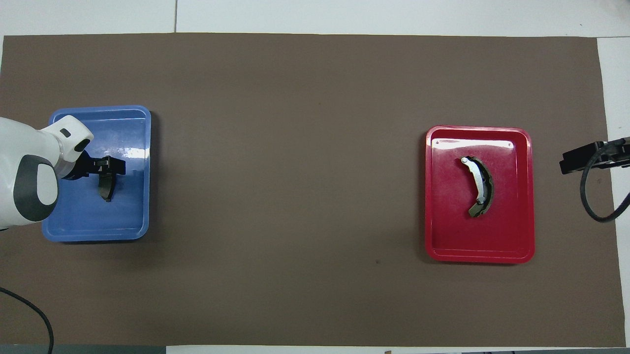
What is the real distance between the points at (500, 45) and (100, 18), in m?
1.074
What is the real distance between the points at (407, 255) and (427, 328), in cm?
18.0
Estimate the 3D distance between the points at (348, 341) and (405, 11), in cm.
86.9
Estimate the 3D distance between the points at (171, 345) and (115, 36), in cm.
80.9
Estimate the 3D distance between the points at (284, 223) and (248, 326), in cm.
26.0
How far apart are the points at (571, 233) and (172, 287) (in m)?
0.994
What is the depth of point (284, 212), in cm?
85.0
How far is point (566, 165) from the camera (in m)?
0.475
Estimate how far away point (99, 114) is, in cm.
85.3
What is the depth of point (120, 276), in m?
0.820
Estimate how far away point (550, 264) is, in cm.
83.8
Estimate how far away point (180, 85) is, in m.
0.881
